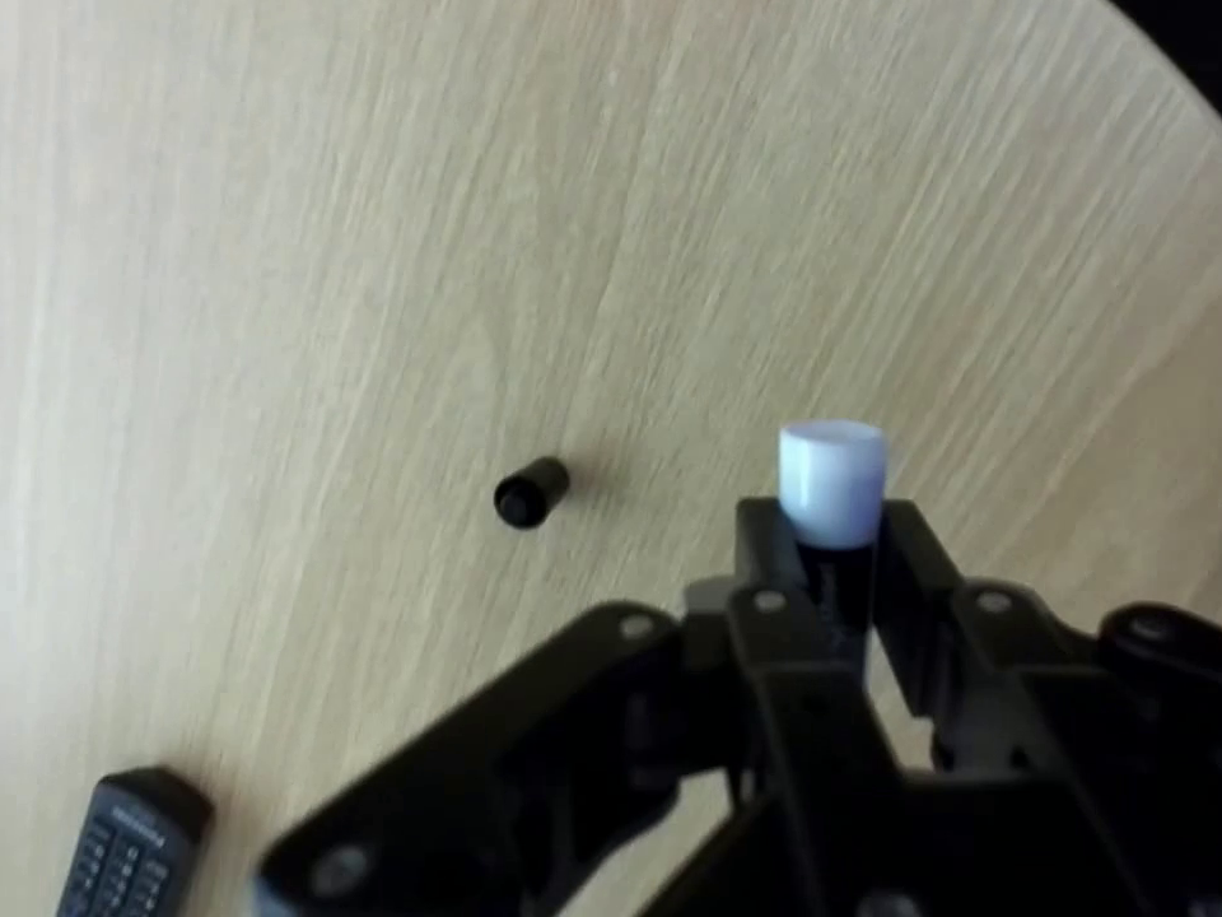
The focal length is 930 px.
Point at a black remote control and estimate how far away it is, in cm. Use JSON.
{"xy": [147, 819], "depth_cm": 38.8}
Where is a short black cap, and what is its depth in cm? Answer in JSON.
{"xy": [531, 488], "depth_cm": 29.0}
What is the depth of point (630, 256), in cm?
27.9
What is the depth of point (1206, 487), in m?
0.26
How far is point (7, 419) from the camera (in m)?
0.37
